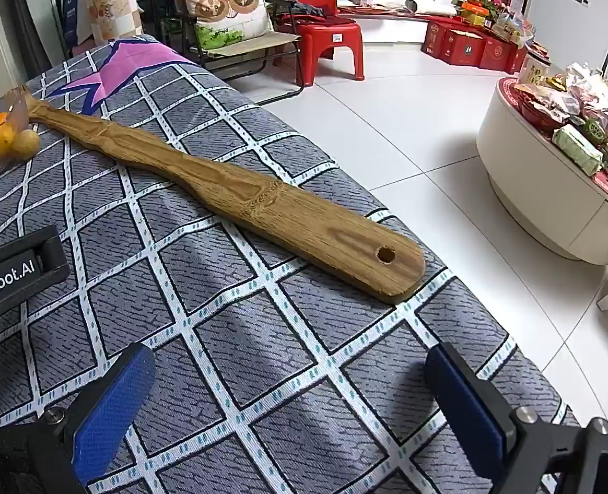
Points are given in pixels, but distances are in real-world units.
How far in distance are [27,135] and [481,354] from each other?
38.4 centimetres

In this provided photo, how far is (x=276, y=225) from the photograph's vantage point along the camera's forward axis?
17.1 cm

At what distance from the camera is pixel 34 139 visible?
0.684 feet

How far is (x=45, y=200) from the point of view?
0.615 ft

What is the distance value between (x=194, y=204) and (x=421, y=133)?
138.0cm

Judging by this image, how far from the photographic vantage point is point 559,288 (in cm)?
87.5

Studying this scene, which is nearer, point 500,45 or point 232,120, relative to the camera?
point 232,120

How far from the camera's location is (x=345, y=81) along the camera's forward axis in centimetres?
158.8

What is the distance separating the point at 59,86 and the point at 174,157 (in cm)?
31.2

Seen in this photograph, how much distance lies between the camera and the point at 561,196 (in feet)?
2.668

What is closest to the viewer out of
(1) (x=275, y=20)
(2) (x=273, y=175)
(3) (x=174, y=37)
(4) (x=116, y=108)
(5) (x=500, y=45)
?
(2) (x=273, y=175)

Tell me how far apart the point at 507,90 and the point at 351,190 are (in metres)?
1.251

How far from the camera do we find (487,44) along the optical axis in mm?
1898

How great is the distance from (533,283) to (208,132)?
1090 millimetres

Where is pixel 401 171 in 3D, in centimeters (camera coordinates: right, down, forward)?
(36.7, -28.6, 114.8)

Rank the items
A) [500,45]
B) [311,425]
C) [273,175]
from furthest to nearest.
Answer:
[500,45]
[273,175]
[311,425]

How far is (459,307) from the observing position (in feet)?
0.505

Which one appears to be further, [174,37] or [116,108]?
[174,37]

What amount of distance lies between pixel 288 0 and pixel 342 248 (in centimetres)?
156.6

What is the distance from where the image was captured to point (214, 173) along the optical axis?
19.3 centimetres

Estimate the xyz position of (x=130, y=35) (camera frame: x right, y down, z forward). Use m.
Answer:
(-0.590, -0.742, 0.816)

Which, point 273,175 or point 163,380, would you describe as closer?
point 163,380

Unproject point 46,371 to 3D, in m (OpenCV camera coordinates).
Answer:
(-0.134, 0.064, 0.118)
